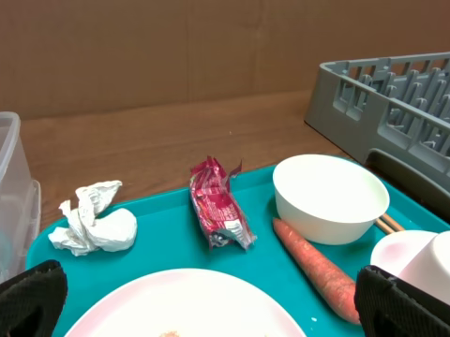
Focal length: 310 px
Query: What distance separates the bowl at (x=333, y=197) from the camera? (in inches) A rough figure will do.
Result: ~14in
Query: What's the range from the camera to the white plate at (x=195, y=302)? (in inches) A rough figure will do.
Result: ~10in
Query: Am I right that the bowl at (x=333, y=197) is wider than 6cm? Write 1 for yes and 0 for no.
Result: 1
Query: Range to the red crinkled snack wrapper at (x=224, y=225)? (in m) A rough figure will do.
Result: ~0.32m
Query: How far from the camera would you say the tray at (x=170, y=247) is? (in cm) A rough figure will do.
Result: ~31cm
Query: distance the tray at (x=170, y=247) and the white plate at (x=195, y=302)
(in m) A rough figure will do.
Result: ~0.07m
